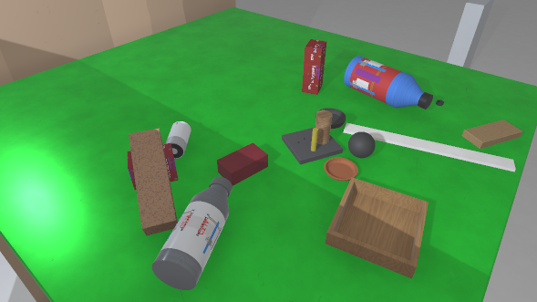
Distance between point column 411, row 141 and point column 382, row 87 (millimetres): 130
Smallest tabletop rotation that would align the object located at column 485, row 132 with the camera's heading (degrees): 69
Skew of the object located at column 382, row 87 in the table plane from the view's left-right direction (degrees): 48
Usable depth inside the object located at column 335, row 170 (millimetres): 6
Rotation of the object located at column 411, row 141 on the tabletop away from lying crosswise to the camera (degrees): 22
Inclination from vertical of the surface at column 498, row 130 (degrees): 90
